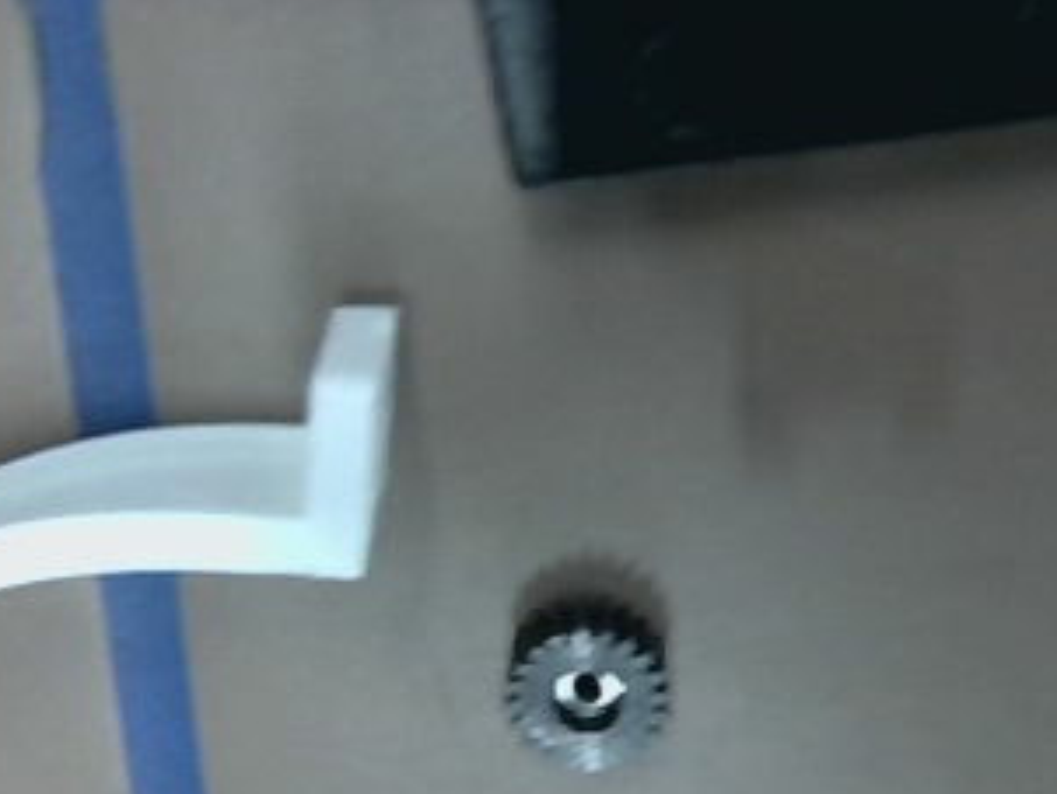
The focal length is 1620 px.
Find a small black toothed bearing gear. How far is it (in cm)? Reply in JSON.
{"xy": [589, 690], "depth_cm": 20.7}
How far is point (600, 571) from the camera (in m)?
0.203
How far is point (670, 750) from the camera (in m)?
0.213
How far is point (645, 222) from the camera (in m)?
0.188
